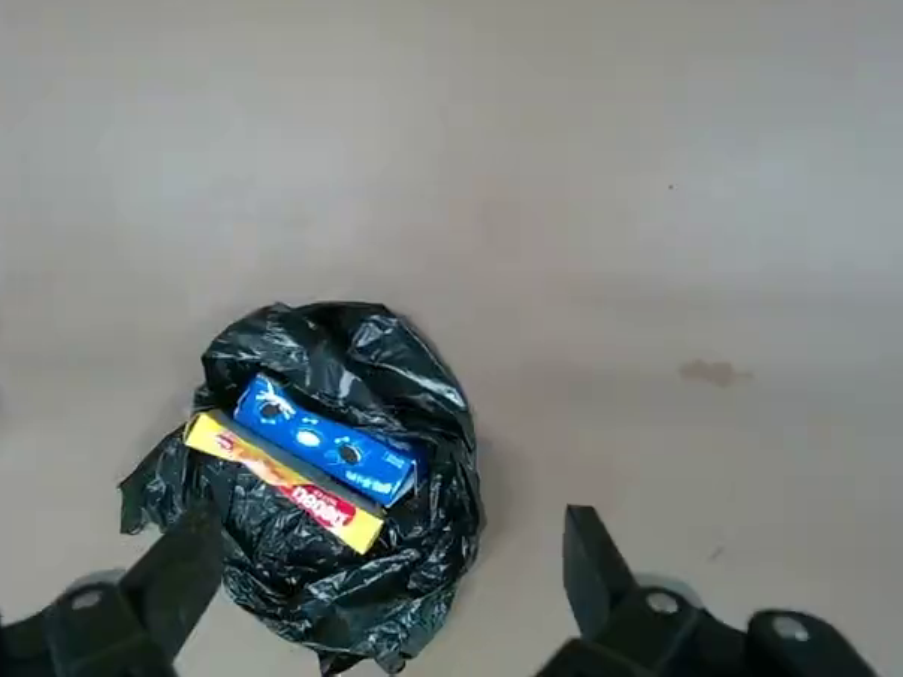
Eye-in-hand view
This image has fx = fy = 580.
The z-distance from the camera to the glossy black thin plastic bag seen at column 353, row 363 is 21 in.
From the hand's current position, the glossy black thin plastic bag is to the left.
